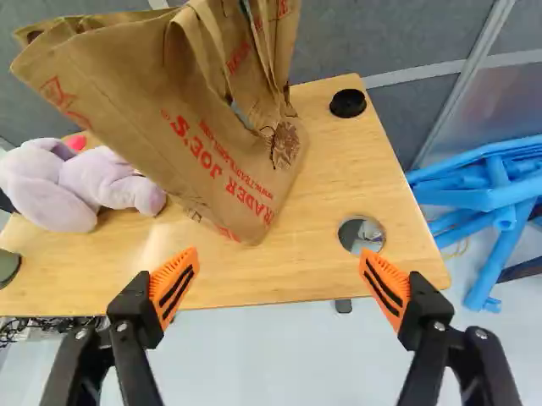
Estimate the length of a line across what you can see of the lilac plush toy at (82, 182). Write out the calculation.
Real span ≈ 17.2 cm
Edge pixels: (82, 152), (82, 231)
Span in the image = 231 - 152 = 79 px
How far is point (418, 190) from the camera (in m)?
0.899
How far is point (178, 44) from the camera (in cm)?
17.7
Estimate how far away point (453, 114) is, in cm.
76.9
